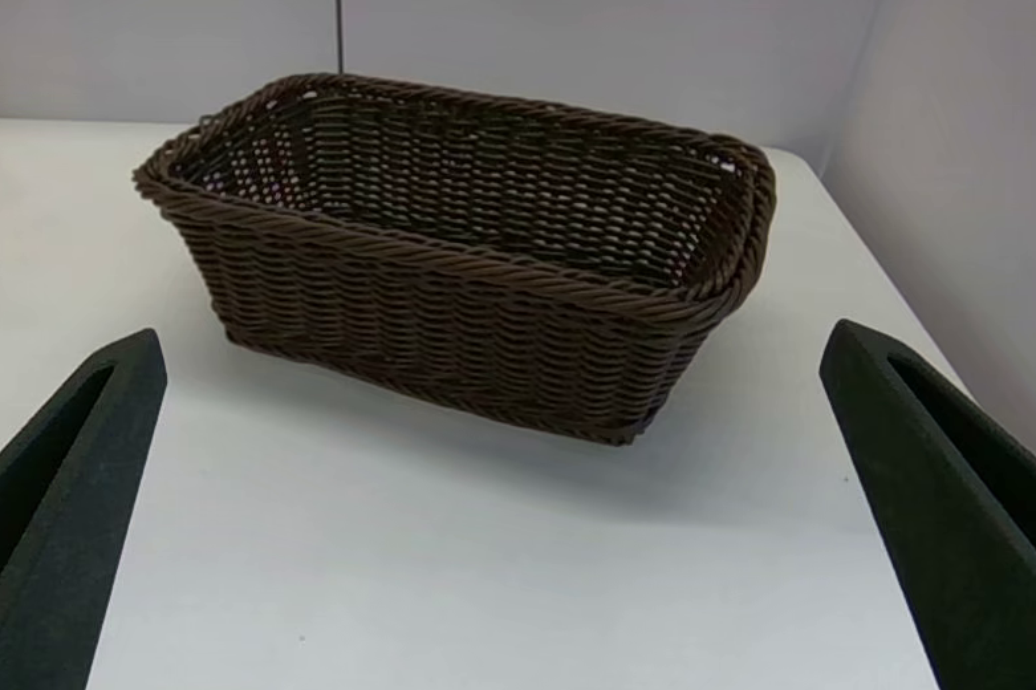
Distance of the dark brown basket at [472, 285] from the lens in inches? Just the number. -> 13.5
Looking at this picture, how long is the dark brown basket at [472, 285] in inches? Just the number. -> 10.4
